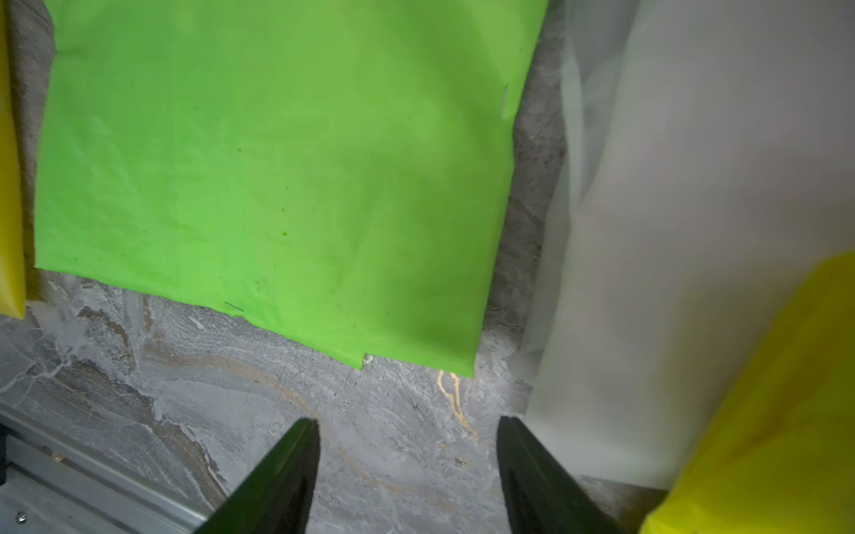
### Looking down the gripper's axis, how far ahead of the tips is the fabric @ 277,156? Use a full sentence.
Looking down the gripper's axis, the fingertips are behind the fabric @ 277,156 by 2.8 inches.

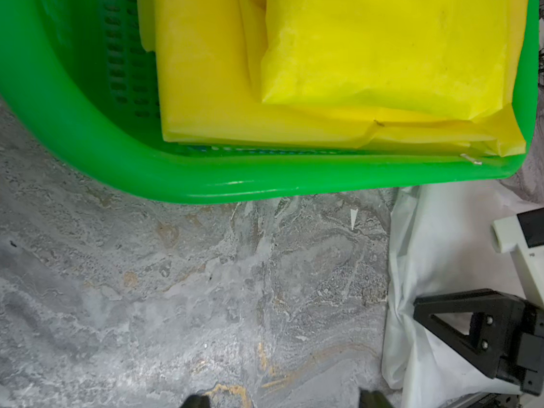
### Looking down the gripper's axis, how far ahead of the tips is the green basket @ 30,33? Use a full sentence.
Looking down the gripper's axis, the fingertips are behind the green basket @ 30,33 by 1.5 inches.

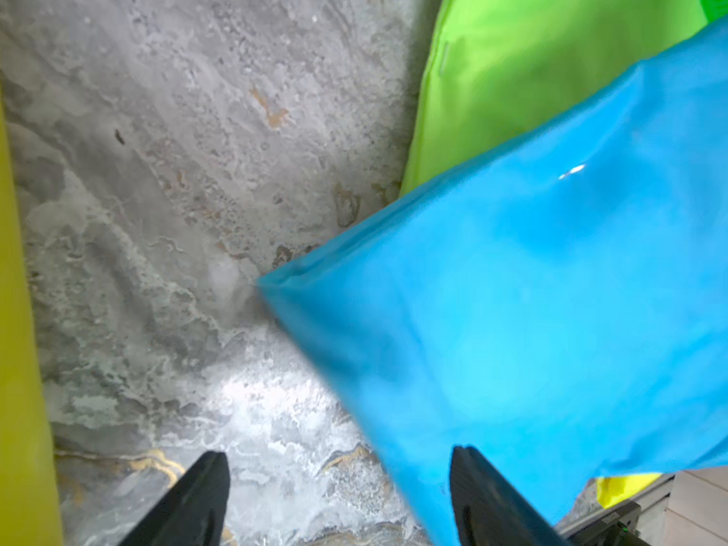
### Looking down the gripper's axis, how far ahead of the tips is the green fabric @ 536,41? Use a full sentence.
Looking down the gripper's axis, the fingertips are behind the green fabric @ 536,41 by 4.0 inches.

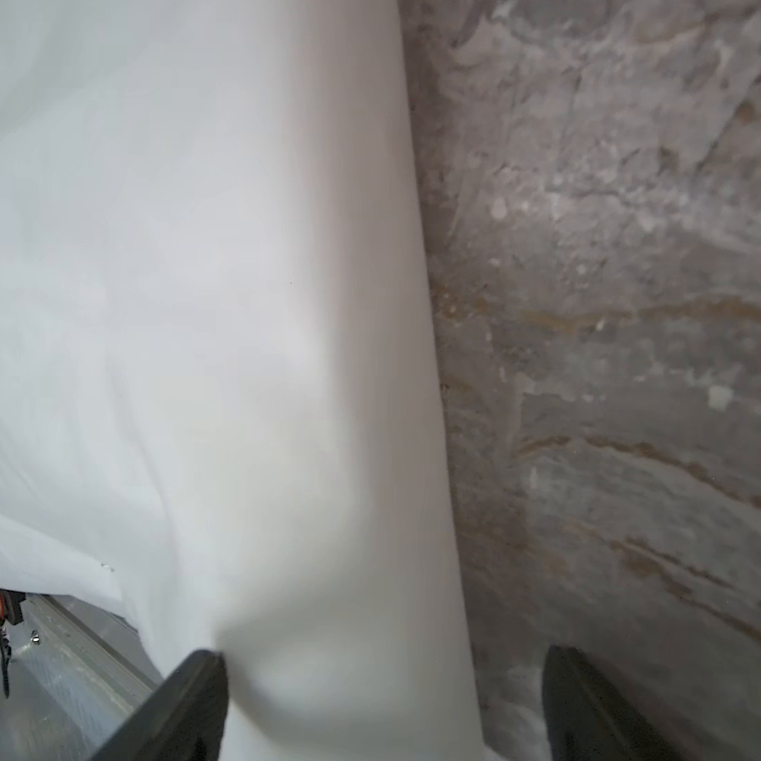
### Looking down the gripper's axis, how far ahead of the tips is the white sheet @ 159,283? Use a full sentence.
Looking down the gripper's axis, the fingertips are behind the white sheet @ 159,283 by 0.5 inches.

